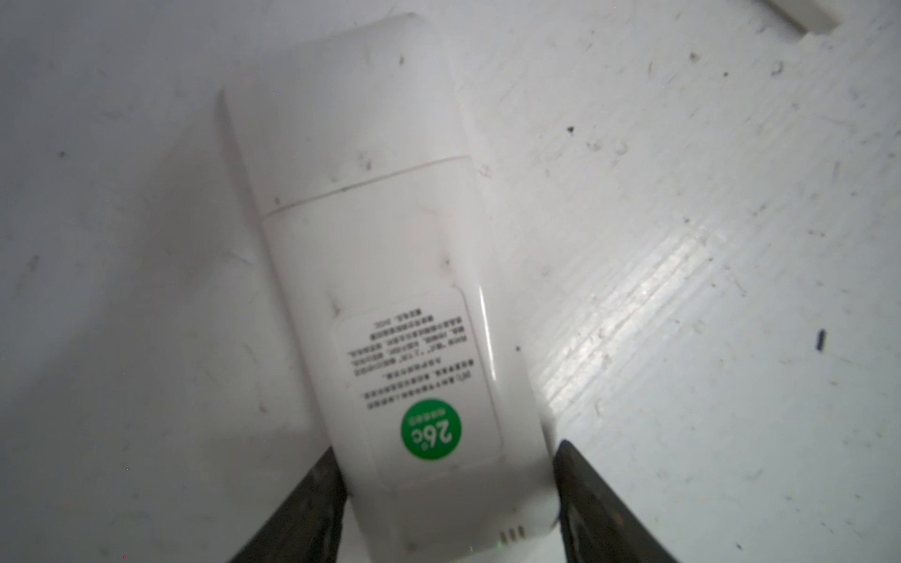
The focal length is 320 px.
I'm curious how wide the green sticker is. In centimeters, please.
1.5 centimetres
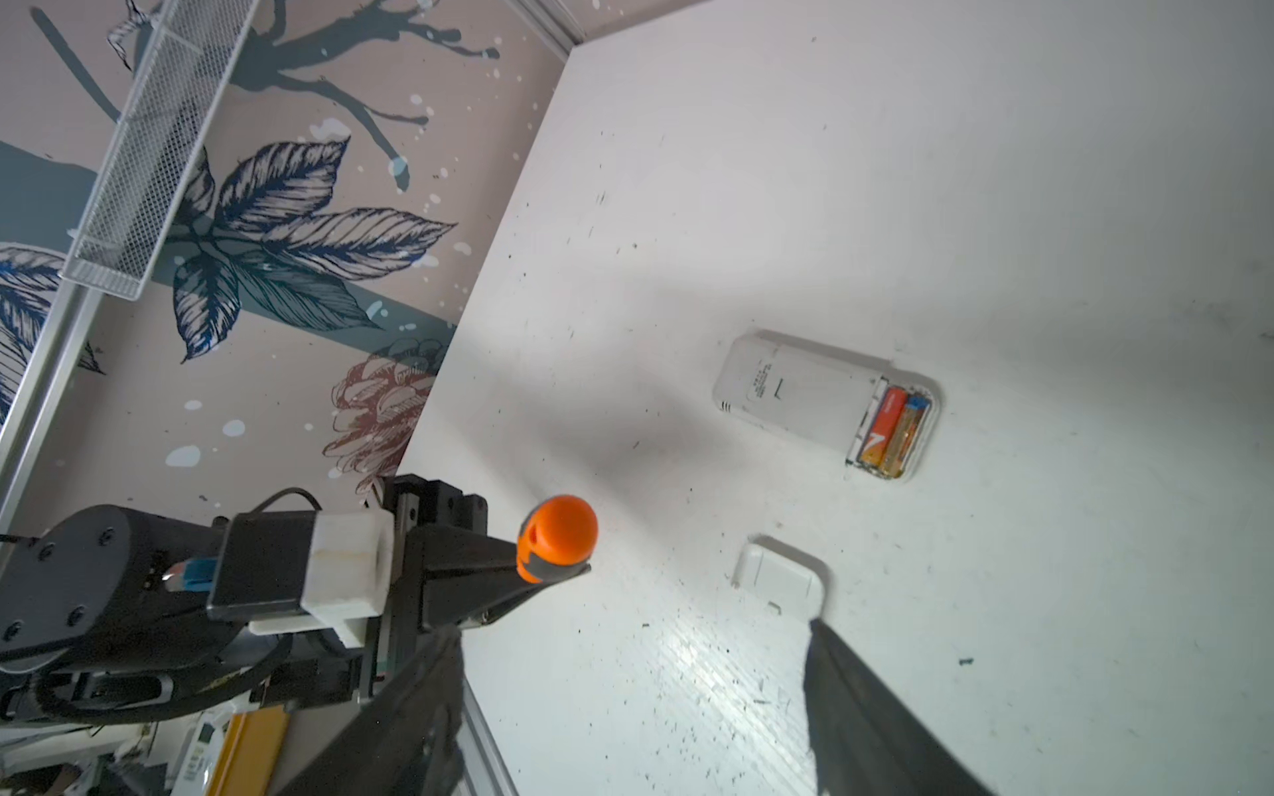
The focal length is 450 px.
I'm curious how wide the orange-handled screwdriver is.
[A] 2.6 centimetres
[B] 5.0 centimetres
A
